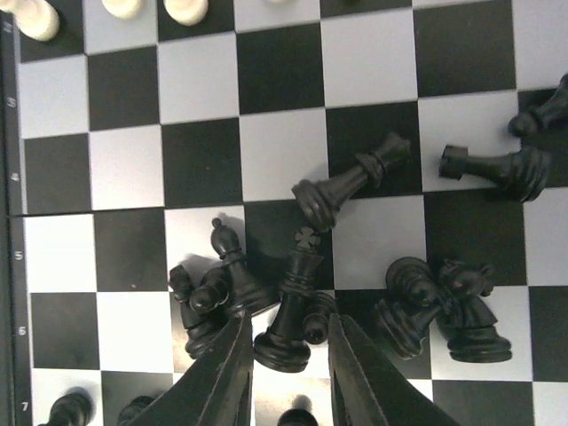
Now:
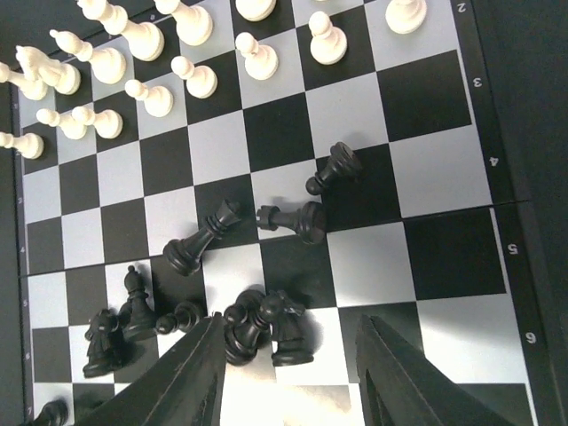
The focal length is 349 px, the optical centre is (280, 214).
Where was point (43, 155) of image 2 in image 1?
[58, 37]
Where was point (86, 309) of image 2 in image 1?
[130, 270]
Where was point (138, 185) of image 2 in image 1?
[231, 98]
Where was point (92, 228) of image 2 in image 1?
[145, 155]
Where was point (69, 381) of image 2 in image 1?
[96, 368]
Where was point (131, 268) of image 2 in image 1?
[218, 220]
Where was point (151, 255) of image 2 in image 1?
[246, 200]
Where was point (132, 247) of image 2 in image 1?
[214, 187]
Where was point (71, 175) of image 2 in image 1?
[109, 72]
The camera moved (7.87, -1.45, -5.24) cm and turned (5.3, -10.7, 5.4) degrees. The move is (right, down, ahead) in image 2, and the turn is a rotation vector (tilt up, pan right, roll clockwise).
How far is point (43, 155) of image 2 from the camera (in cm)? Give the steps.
Same point in image 1: (58, 37)
Lens distortion: small
With the camera's turn undone = (58, 37) rotated by (-5.3, 10.7, -5.4) degrees = (135, 106)
Shift in x = 135 - 43 = 92 px
Pixels from centre = 135 - 280 = -145 px
Depth = (focal length * move right - pixels from centre * move ahead) / shift = (349 * 7.87 - (-145) * (-5.24)) / 92 = (2746.63 - 759.8) / 92 = 1986.83 / 92 = 21.6 cm
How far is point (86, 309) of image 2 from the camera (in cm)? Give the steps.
Same point in image 1: (130, 270)
Lens distortion: small
With the camera's turn undone = (130, 270) rotated by (-5.3, 10.7, -5.4) degrees = (207, 310)
Shift in x = 207 - 86 = 121 px
Pixels from centre = 207 - 280 = -73 px
Depth = (focal length * move right - pixels from centre * move ahead) / shift = (349 * 7.87 - (-73) * (-5.24)) / 121 = (2746.63 - 382.52) / 121 = 2364.11 / 121 = 19.5 cm
